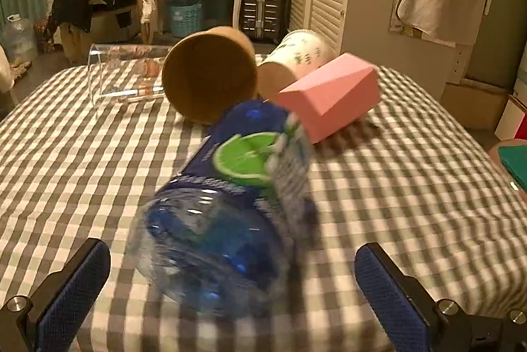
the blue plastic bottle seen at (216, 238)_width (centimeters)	6
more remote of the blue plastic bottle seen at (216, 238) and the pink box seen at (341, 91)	pink box
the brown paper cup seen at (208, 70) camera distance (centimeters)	29
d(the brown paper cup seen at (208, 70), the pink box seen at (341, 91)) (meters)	0.13
